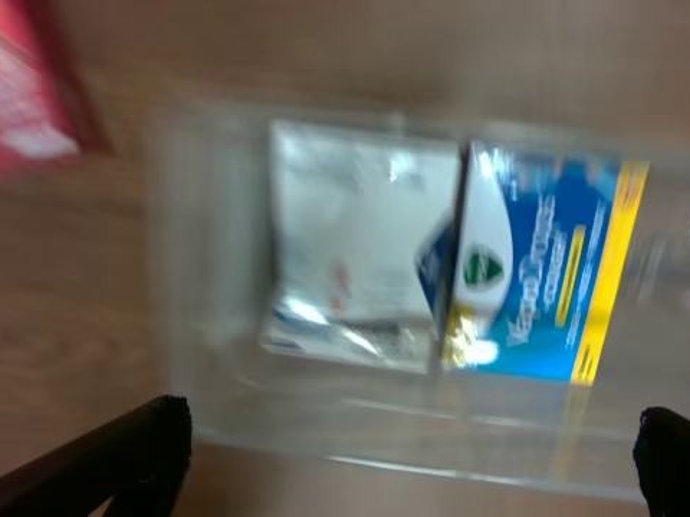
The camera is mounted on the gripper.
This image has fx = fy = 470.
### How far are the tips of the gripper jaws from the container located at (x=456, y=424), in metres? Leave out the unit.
0.208

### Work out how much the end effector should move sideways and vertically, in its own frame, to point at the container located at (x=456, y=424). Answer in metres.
right: 0.028, down: 0.147

